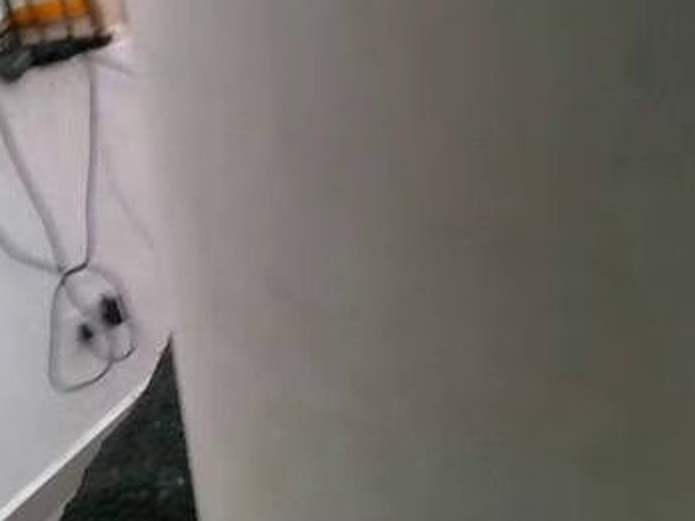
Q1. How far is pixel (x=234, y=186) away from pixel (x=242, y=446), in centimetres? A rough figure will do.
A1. ~2 cm

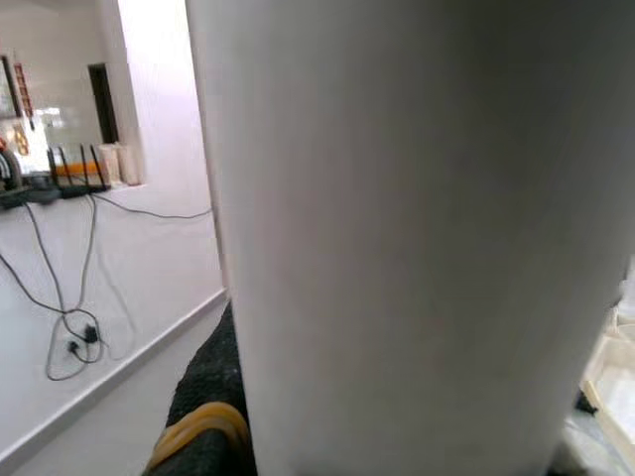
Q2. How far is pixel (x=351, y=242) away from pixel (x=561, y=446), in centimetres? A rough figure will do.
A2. ~5 cm

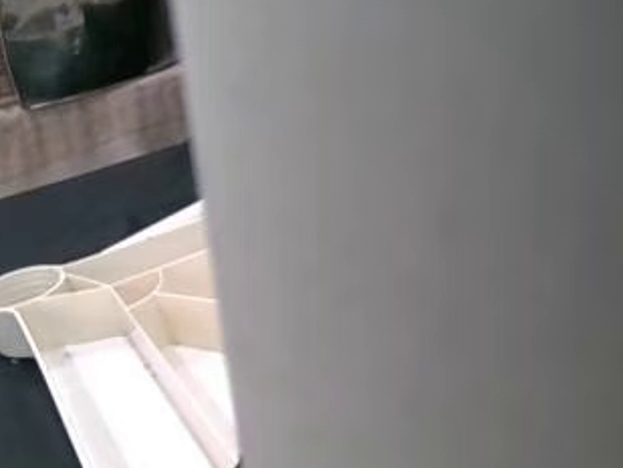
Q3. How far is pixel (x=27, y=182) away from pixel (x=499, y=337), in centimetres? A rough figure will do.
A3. ~121 cm

